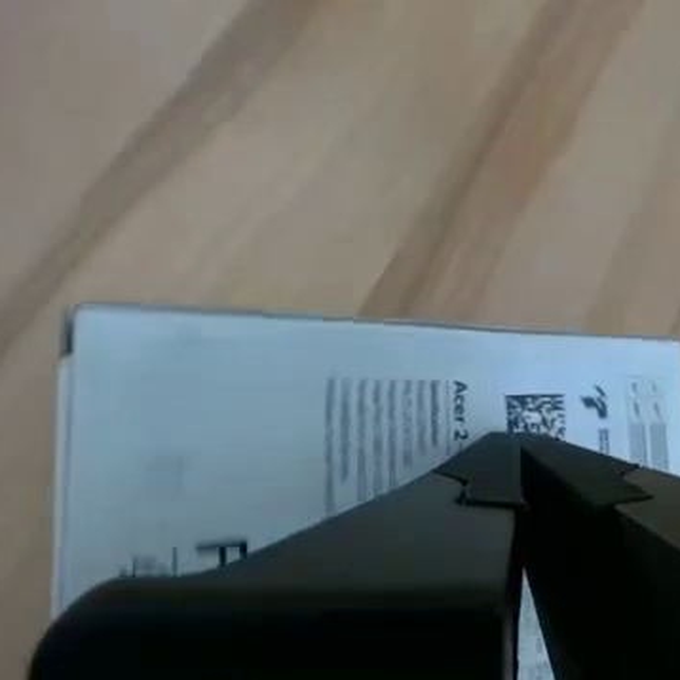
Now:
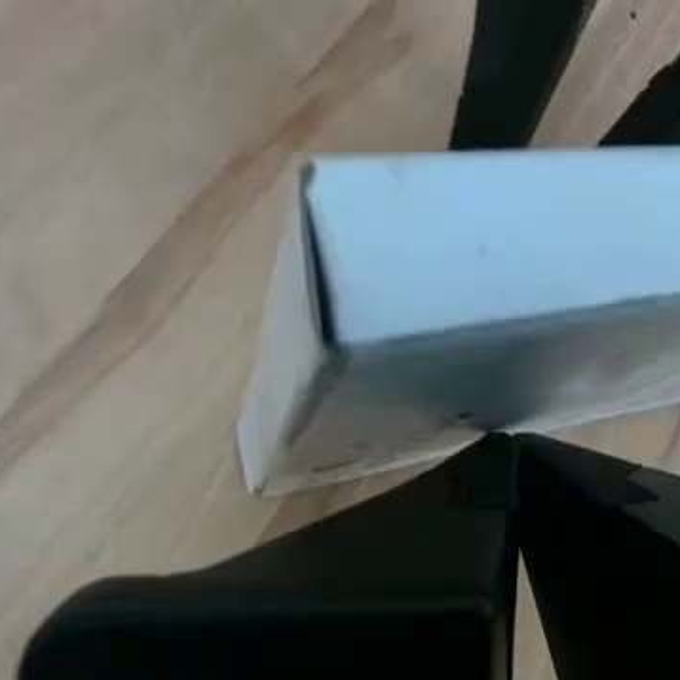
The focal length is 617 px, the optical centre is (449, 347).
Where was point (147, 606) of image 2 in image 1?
on the gripper
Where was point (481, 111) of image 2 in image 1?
moved
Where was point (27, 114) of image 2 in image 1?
out of view
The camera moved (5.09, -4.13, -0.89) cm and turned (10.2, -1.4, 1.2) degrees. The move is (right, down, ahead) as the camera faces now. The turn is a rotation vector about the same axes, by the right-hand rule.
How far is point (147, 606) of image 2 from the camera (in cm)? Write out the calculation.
In image 1: it moves with the camera, so can't triangulate
Estimated depth ≈ 3.6 cm
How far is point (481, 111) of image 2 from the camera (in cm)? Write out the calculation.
In image 1: it moved, so can't triangulate
Estimated depth ≈ 9.2 cm
